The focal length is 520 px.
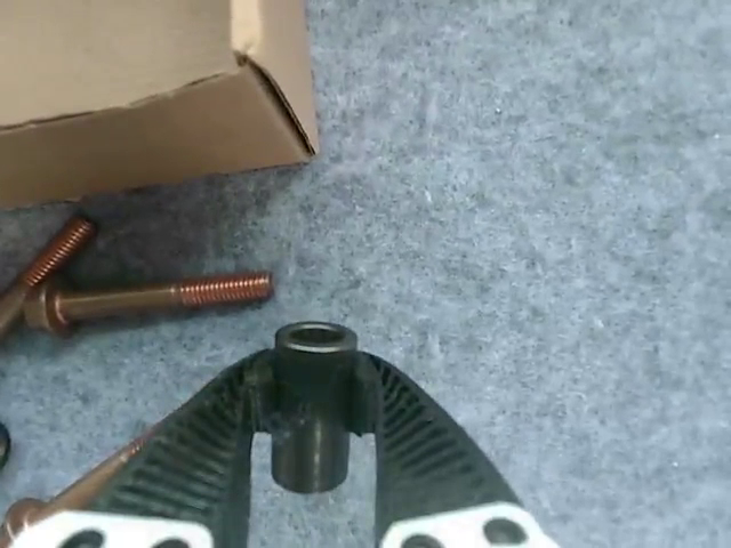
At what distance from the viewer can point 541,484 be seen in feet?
0.483

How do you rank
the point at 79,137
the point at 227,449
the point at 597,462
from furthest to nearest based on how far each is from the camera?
the point at 597,462 > the point at 79,137 > the point at 227,449

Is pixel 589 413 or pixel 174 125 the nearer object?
pixel 174 125

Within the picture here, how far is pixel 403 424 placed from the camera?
0.098m

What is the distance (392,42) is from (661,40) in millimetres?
79

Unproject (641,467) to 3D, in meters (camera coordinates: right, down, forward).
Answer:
(0.079, 0.056, 0.145)

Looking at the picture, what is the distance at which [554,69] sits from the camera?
155 mm

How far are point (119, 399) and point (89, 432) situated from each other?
1.4 centimetres

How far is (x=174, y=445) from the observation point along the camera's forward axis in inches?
3.55

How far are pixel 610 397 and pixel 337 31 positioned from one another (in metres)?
0.136

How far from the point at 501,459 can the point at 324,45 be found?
0.135 m

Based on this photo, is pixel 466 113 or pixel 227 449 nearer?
pixel 227 449

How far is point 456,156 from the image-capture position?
156mm

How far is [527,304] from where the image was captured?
0.151m

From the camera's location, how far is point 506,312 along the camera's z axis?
15.2 cm

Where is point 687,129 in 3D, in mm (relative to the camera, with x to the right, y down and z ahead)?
(94, -39, 150)

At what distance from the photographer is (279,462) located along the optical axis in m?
0.115

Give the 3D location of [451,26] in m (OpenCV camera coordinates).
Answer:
(0.029, -0.073, 0.160)

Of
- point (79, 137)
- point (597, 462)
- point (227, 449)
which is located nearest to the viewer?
point (227, 449)

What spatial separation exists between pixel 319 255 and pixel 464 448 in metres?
0.081

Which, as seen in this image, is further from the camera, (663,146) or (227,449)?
(663,146)

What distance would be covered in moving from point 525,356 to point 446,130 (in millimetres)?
71

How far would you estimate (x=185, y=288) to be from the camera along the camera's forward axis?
0.156m
